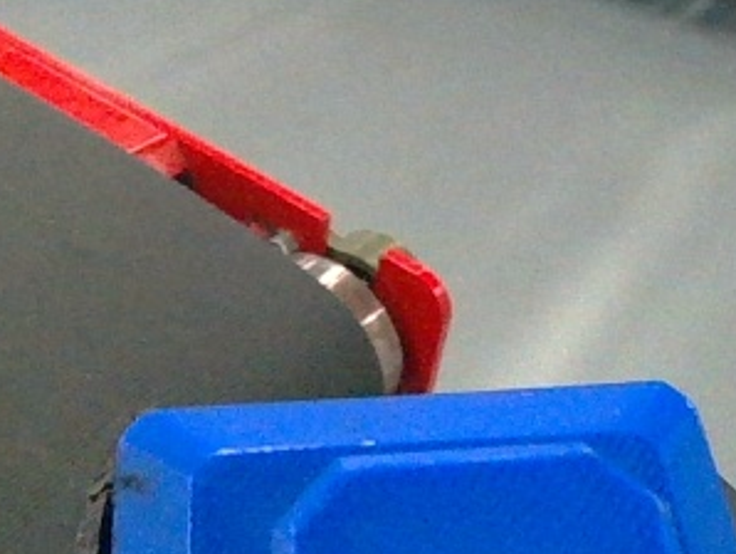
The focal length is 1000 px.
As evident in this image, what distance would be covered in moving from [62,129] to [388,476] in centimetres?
48.3

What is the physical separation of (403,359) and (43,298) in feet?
0.556

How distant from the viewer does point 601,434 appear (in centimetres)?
7.5

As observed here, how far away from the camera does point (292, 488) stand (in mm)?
70

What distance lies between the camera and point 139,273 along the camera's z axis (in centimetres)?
43.7

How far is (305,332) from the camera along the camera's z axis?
43.3 cm

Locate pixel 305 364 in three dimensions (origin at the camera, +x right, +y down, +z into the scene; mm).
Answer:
(-27, 37, 426)

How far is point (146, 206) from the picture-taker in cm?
47.2

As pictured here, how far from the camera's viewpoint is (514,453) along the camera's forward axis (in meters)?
0.073

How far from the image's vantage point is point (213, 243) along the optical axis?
0.458 metres

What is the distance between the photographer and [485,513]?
0.233ft

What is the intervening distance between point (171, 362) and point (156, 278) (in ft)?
0.165

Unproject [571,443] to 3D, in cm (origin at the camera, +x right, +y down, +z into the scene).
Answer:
(1.5, 1.2, 7.4)

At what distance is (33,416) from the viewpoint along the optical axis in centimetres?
36.8

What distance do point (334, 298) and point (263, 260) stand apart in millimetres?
37

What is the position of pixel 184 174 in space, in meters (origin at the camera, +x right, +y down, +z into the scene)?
(-0.098, -0.055, 0.526)

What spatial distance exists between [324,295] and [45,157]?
16.6 centimetres

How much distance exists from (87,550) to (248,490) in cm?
1.5
